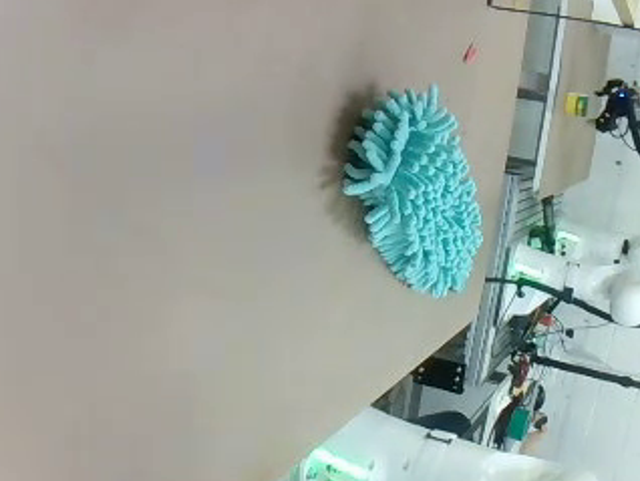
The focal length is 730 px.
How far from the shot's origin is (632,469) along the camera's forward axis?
314.8cm

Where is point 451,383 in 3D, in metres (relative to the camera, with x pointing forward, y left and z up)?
(1.974, -0.367, -0.391)

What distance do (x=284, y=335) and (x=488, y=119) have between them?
1.548 feet

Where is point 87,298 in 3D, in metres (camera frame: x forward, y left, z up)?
(0.313, 0.103, -0.024)

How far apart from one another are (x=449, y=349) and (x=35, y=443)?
5.732 ft

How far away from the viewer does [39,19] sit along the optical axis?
0.258 meters

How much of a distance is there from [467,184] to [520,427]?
1888 millimetres

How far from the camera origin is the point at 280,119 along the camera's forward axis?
433 mm

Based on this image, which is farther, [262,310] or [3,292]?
[262,310]

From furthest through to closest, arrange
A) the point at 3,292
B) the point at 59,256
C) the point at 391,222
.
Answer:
the point at 391,222 > the point at 59,256 > the point at 3,292

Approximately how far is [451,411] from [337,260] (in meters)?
1.583

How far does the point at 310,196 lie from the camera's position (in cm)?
48.8

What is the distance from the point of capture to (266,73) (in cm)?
40.9

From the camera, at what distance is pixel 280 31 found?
0.411 metres

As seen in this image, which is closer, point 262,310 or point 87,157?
point 87,157

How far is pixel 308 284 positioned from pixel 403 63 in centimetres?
20.4

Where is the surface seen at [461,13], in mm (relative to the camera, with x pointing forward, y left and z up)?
(694, -138, 228)

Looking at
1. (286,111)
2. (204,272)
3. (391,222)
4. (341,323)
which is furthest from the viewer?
(341,323)

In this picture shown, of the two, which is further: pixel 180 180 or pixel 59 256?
pixel 180 180

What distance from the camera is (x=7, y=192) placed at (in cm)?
26.2

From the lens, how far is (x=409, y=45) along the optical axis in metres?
0.590

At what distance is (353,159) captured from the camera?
0.536 meters

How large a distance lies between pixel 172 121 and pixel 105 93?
4.9 centimetres
